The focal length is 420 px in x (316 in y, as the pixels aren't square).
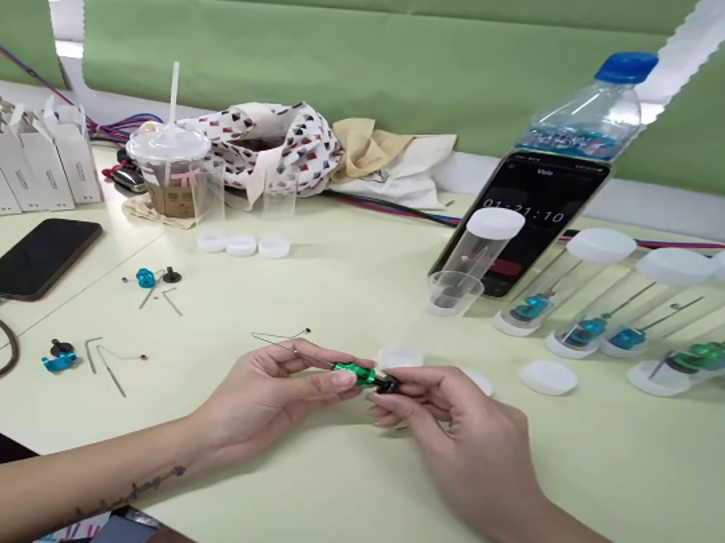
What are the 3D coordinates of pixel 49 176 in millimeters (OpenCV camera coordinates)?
(-366, -156, 440)

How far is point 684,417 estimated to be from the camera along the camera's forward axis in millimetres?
390

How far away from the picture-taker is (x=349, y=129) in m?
0.573

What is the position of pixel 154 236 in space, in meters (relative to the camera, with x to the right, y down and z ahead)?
(-0.242, -0.059, 0.464)

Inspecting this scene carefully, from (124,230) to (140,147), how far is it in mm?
123

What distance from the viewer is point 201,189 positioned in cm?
48.2

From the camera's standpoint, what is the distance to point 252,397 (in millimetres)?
255

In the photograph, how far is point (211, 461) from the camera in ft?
0.779

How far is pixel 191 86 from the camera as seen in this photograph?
59.8 centimetres

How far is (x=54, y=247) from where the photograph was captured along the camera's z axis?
0.516 m

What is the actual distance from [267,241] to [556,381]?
12.19 inches

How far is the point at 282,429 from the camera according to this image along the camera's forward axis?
285 mm

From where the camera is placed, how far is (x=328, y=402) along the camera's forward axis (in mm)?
314

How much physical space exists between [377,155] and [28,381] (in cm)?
49.0

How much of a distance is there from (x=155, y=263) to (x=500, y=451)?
36.8cm

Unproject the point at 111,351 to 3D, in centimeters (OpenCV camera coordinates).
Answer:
(-21.4, 9.0, 31.7)
